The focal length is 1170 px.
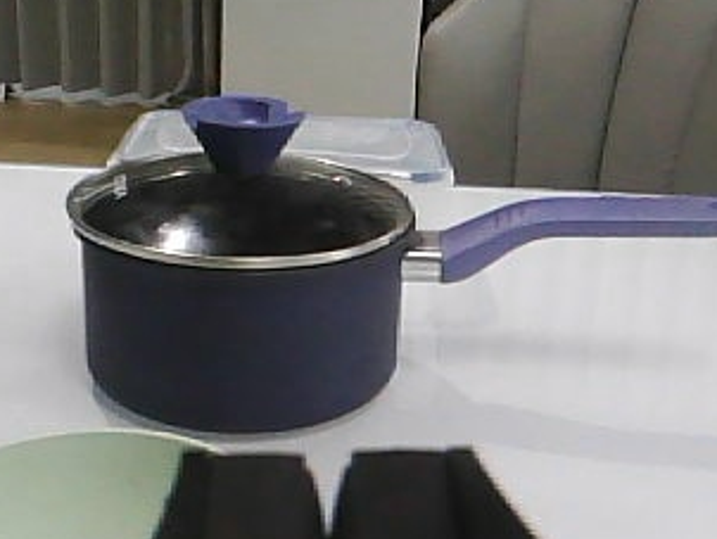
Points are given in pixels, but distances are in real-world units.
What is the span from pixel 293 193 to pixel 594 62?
1.08m

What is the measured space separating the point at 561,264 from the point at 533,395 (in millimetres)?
198

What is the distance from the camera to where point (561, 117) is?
5.271 feet

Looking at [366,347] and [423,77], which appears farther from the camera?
[423,77]

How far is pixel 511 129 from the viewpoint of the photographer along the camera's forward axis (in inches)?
63.81

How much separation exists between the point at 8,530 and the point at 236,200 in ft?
0.66

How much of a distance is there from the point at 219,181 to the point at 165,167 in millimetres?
43

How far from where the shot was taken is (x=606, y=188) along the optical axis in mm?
1604

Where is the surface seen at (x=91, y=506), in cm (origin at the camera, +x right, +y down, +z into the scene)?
(-10.3, 9.2, 45.2)

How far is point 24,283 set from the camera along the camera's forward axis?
707 millimetres

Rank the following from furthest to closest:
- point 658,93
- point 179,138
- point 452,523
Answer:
point 658,93 → point 179,138 → point 452,523

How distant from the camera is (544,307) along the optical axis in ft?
2.38

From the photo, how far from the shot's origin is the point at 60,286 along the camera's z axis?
0.71 metres

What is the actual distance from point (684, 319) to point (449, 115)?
35.47 inches

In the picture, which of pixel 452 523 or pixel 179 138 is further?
pixel 179 138

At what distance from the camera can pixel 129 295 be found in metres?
0.54

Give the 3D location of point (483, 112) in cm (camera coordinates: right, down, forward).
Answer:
(17.0, -21.5, 160.0)

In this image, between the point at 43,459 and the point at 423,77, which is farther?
the point at 423,77

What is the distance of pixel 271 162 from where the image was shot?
589 millimetres

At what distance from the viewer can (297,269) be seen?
52.2 cm

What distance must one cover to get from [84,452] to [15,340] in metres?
0.21

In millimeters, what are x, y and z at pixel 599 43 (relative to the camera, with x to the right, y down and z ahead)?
(323, -303, 1576)

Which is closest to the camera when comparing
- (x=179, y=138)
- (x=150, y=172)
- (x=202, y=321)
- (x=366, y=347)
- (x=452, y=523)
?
(x=452, y=523)
